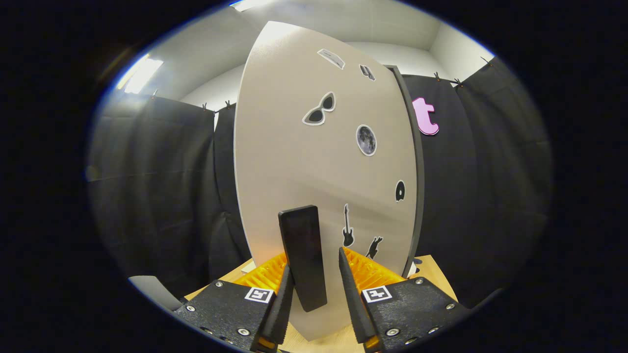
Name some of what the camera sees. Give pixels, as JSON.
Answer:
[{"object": "beige shoe cabinet door", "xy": [294, 162]}, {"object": "black upright bar handle", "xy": [302, 245]}]

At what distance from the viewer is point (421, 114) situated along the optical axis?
718mm

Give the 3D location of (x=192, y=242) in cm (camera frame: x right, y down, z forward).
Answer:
(-84.4, 46.2, 75.7)

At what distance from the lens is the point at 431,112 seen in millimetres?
691

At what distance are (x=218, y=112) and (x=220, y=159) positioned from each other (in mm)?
475

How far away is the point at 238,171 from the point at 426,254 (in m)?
1.10

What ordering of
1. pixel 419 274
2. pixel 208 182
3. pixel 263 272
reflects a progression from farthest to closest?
pixel 208 182 > pixel 419 274 > pixel 263 272

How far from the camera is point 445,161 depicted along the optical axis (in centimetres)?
70.1

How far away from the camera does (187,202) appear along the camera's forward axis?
788 mm

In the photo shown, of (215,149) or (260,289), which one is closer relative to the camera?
(260,289)

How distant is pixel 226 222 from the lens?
1.01 meters

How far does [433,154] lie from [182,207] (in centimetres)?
156.0

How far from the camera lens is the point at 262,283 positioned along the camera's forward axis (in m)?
0.08

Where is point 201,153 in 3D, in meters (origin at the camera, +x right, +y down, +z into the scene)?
(-0.835, -0.240, 0.911)

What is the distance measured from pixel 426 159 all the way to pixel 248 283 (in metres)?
0.95

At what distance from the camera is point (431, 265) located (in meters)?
0.60

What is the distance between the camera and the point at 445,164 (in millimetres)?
702

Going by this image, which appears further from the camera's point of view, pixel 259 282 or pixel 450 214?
pixel 450 214
